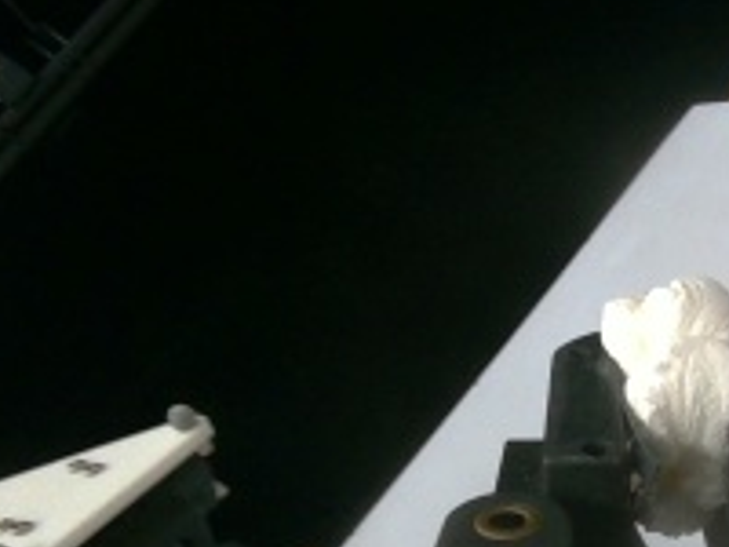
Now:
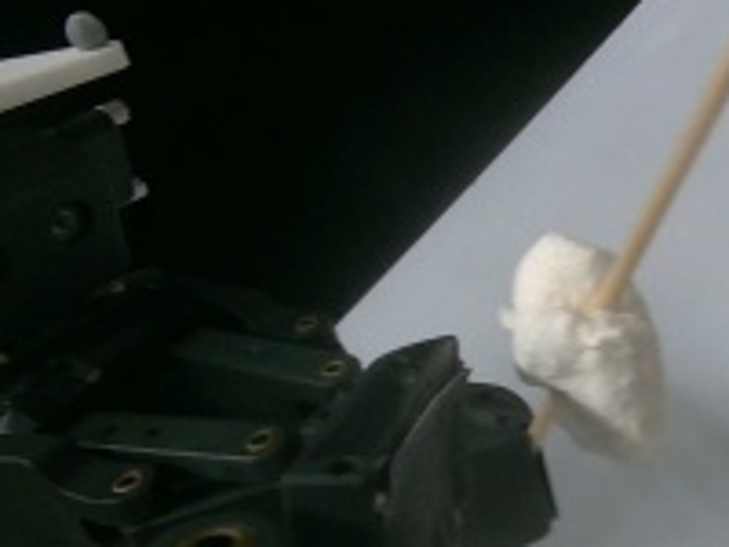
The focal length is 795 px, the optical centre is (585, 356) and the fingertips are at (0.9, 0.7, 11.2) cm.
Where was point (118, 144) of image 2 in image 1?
[205, 472]
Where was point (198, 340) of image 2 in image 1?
out of view
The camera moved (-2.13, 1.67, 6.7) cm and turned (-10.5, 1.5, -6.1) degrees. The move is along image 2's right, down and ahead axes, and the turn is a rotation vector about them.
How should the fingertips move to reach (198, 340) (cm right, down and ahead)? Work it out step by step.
Match in image 1: out of view, so can't triangulate
Depth ≈ 16.4 cm
Right of the camera = (x - centre x) × depth / focal length = (198 - 585) × 16.4 / 795 = -8.0 cm
Down from the camera = (y - centre y) × depth / focal length = (340 - 356) × 16.4 / 795 = -0.3 cm
From the fingertips = (right, down, depth) - fingertips = (-8.0, -0.3, 16.4) - (0.9, 0.7, 11.2) = (-8.9, -1.0, 5.2) cm
Between the fingers? no
